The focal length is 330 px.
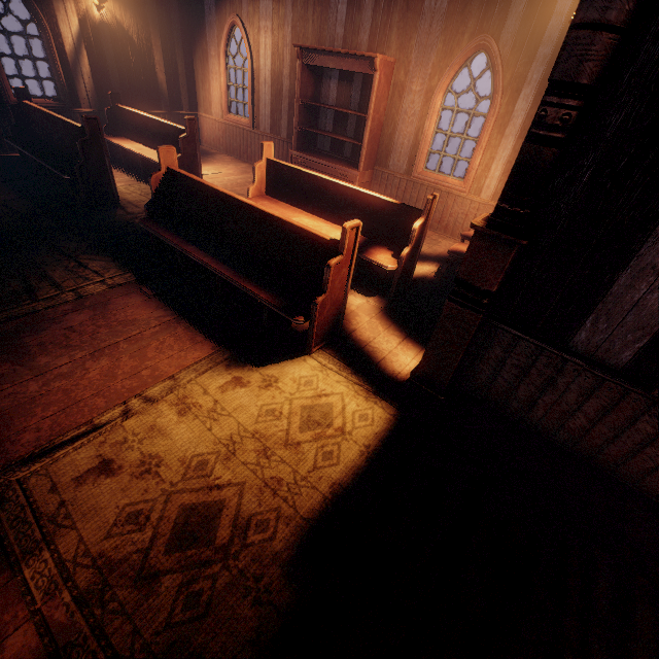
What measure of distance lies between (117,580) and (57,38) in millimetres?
10275

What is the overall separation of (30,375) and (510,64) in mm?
7337

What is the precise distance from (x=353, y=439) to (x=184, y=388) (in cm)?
150

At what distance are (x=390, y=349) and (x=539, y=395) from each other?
4.72 feet

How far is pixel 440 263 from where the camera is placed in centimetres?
562

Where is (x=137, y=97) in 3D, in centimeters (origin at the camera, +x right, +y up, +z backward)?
(-499, 604, -857)

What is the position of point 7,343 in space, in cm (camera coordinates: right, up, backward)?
(-294, -13, -301)

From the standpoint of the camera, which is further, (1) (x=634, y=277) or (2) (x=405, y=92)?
(2) (x=405, y=92)

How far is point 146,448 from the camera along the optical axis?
7.78ft

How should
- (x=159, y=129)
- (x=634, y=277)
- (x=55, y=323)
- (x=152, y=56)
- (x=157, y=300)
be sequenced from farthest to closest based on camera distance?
1. (x=152, y=56)
2. (x=159, y=129)
3. (x=157, y=300)
4. (x=55, y=323)
5. (x=634, y=277)

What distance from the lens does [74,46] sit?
286 inches

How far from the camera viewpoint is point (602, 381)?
98.3 inches

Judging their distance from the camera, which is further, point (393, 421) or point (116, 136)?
point (116, 136)

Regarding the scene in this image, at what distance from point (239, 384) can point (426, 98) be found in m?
6.17

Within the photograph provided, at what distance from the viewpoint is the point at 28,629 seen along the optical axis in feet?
5.29

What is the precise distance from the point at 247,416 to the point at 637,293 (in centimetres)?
292

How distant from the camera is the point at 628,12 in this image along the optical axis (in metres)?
1.52

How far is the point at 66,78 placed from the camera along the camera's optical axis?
24.3ft

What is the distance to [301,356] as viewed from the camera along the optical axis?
3.33 m

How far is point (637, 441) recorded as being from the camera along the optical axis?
252cm

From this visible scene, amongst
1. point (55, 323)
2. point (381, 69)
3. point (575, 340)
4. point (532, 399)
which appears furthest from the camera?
point (381, 69)

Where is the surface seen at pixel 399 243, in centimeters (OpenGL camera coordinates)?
(95, 118, -450)

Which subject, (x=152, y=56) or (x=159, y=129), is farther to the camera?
(x=152, y=56)
